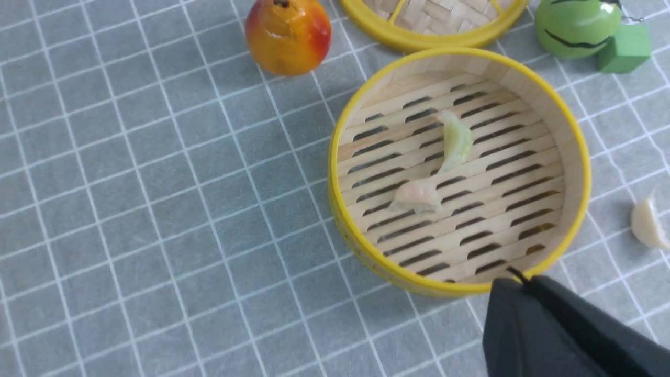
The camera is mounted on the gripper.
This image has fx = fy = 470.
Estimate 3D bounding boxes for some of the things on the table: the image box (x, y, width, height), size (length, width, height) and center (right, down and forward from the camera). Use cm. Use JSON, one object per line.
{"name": "round bamboo steamer basket", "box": [328, 48, 263, 248], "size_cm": [21.4, 20.8, 6.3], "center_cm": [10.0, -1.6, 42.4]}
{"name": "green block", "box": [597, 24, 55, 49], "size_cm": [3.7, 3.6, 3.4], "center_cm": [28.5, -13.8, 47.2]}

